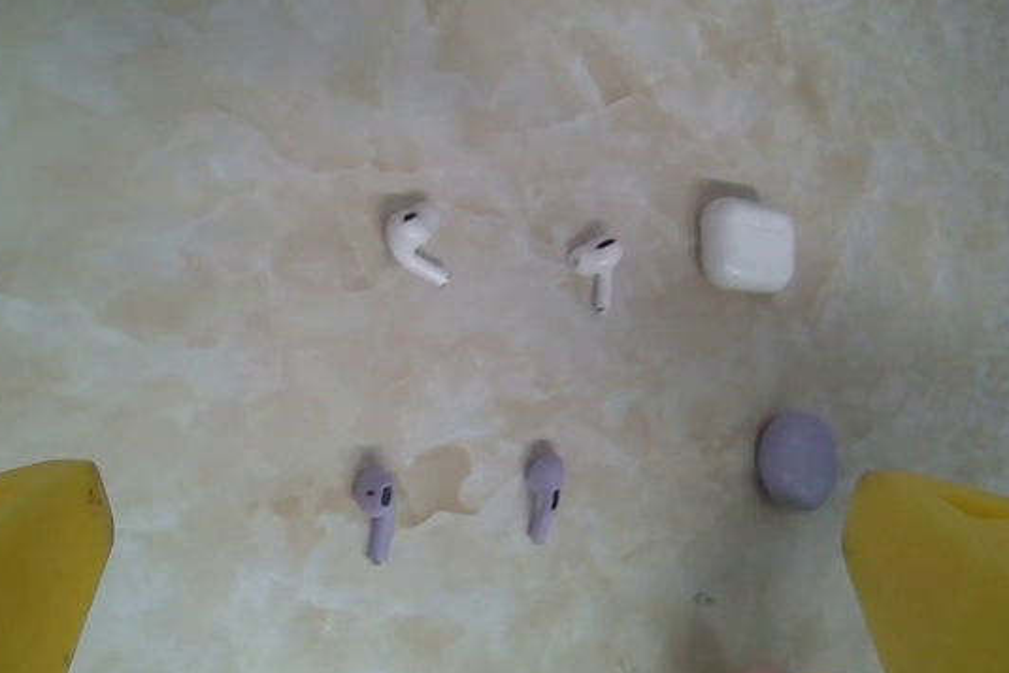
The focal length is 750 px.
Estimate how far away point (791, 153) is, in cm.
41.8
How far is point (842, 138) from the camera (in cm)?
45.0
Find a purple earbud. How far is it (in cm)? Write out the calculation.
Pixel: (374, 485)
Edge pixels: (371, 464), (381, 563)
Apparent size = sqrt((381 - 371)^2 + (563 - 464)^2) = 100 px
Physical size ≈ 3.3 cm
Depth = focal length * physical size / apparent size = 750 * 3.3 / 100 = 24.8 cm
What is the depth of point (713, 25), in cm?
39.0
